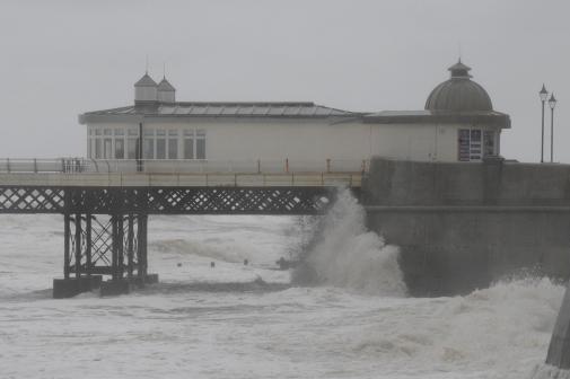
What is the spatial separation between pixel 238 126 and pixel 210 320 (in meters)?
16.1

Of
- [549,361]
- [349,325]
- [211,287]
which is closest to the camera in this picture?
[549,361]

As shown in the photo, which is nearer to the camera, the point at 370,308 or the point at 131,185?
the point at 370,308

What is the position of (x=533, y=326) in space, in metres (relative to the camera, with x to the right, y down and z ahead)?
(6.11, 3.38, 37.56)

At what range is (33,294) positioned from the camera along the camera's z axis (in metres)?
52.7

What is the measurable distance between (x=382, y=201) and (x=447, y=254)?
4.02 metres

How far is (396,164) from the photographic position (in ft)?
171

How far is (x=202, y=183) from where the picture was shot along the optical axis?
175 feet

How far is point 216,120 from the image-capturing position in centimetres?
5671

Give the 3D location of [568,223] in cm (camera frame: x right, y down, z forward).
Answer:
(865, 106, 4678)

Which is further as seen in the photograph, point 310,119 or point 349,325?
point 310,119

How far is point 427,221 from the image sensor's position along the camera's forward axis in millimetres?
50024

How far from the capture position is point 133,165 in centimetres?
5512

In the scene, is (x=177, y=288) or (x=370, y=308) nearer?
(x=370, y=308)

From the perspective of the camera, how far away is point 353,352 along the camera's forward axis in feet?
110

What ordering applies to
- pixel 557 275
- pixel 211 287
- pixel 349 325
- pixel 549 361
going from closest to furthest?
pixel 549 361
pixel 349 325
pixel 557 275
pixel 211 287

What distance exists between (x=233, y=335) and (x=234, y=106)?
21.8m

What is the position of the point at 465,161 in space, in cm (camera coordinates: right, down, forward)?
(615, -94, 5203)

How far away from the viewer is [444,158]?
5480 centimetres

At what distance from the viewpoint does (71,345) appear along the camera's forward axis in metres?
35.2

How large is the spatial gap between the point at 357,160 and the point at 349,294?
7870 mm

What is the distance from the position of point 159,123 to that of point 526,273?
634 inches

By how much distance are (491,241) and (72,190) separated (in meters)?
15.2
